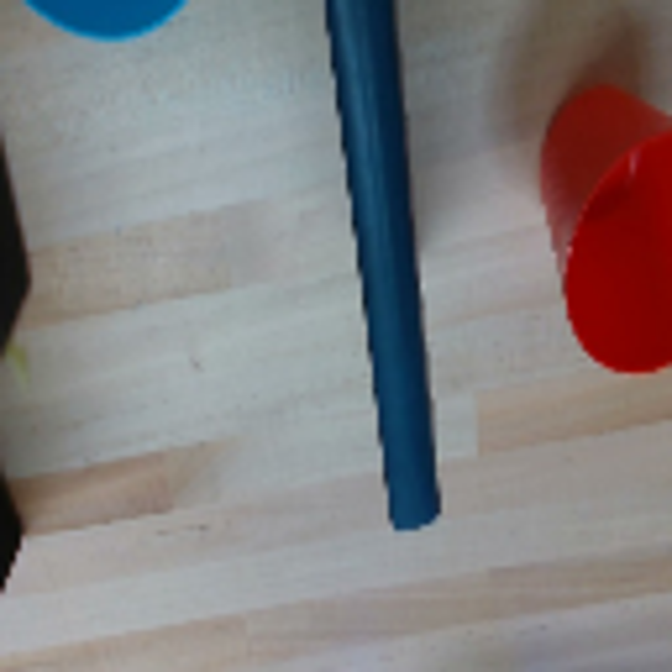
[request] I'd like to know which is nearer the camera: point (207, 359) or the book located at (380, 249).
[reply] book located at (380, 249)
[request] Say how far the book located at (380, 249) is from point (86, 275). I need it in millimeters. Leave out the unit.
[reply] 174
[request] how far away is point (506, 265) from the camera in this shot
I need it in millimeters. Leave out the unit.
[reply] 354
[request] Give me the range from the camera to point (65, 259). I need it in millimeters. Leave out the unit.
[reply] 354
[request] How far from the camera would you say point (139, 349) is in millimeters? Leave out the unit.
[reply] 374
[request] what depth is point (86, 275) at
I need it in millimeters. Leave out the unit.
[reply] 357
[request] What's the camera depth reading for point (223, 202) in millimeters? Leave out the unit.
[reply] 342
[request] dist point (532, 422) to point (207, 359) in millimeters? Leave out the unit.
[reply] 196
